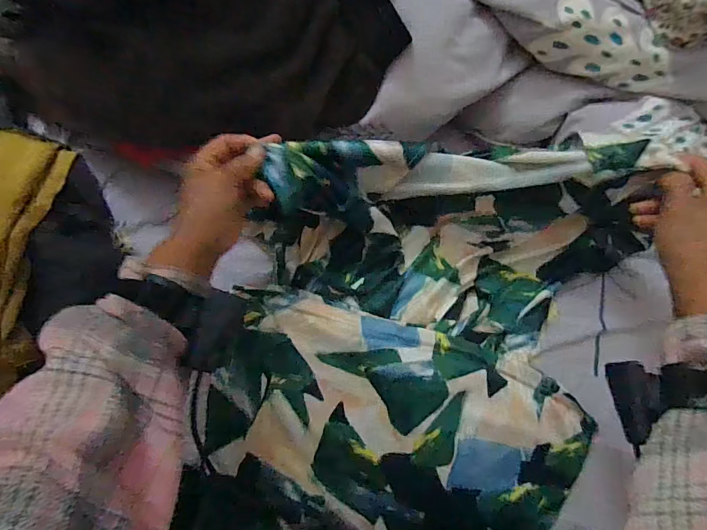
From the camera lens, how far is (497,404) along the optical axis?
469 mm

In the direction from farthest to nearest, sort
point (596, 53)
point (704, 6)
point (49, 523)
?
point (596, 53), point (704, 6), point (49, 523)

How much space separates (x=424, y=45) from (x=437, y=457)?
0.462m

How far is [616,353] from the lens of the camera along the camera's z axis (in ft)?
1.600

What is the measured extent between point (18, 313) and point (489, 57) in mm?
570

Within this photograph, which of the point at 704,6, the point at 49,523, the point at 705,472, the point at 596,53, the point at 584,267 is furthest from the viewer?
the point at 584,267

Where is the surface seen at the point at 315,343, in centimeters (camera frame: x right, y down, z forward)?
(-4.4, 9.2, 48.9)

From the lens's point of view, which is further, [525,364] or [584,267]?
[584,267]

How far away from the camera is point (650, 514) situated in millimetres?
276

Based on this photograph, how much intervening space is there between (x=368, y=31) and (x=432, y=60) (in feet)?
0.259

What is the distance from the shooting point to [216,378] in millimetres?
480

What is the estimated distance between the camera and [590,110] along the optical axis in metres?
0.489

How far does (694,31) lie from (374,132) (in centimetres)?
33.4

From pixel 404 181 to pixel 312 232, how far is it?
13.6 centimetres

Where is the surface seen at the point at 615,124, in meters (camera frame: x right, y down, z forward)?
(0.297, -0.158, 0.476)

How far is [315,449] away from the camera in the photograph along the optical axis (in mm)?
474

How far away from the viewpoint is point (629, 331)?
1.614 feet

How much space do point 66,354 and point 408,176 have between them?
35.2 cm

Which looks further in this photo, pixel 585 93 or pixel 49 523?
pixel 585 93

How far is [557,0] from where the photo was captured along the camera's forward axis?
452 mm

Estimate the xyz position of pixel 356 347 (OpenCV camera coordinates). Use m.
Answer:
(0.004, 0.095, 0.481)

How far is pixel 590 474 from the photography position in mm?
456
